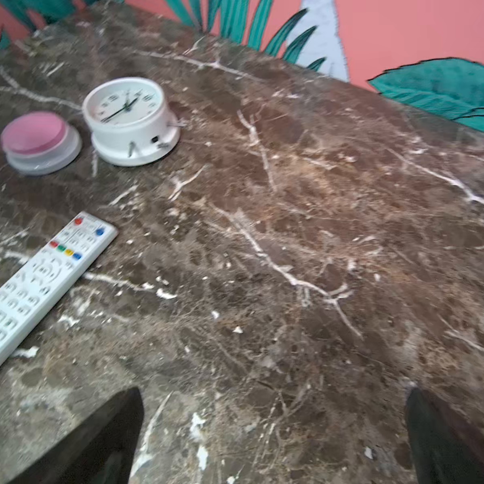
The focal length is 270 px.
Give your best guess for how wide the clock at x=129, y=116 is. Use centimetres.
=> 10.3 cm.
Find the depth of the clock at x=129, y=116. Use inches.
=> 13.9 in.
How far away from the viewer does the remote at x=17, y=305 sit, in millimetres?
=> 256 mm.
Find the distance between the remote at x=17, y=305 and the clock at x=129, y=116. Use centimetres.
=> 23.9 cm.
